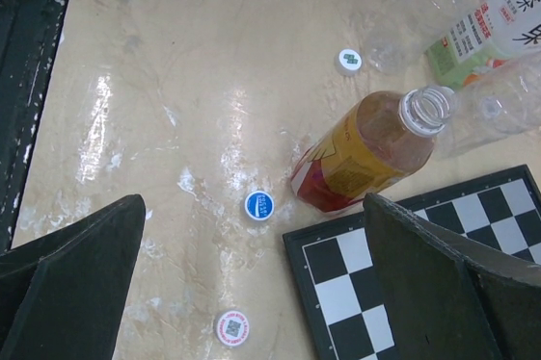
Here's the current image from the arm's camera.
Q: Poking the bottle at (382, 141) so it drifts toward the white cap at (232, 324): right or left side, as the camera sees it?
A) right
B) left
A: A
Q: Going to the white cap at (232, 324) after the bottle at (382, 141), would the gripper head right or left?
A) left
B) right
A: A
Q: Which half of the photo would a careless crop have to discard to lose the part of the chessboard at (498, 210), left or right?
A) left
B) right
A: B
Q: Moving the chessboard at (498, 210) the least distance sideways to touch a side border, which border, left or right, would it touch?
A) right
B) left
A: A
